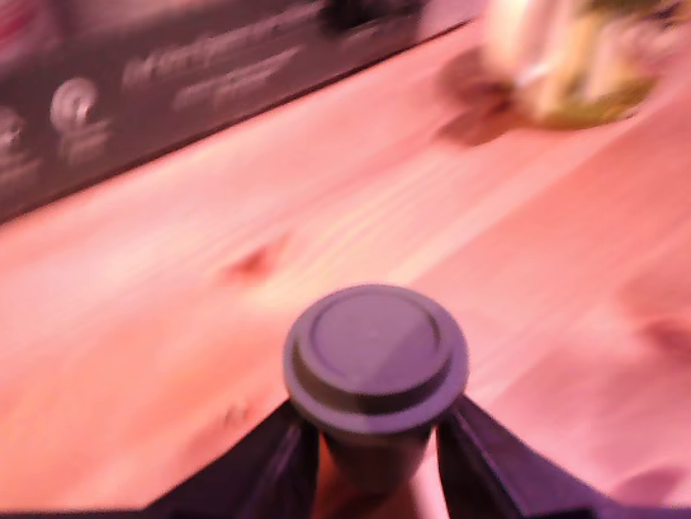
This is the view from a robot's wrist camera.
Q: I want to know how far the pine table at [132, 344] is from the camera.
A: 0.168 m
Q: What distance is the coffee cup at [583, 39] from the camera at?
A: 0.219 m
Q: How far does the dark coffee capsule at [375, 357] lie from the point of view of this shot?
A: 0.100 m
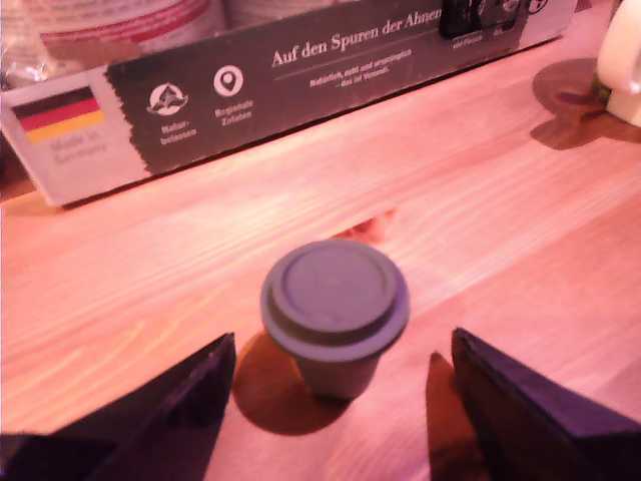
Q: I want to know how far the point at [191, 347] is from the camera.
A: 0.141 m
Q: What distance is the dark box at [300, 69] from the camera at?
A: 0.195 m
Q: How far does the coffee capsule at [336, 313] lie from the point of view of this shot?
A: 0.099 m
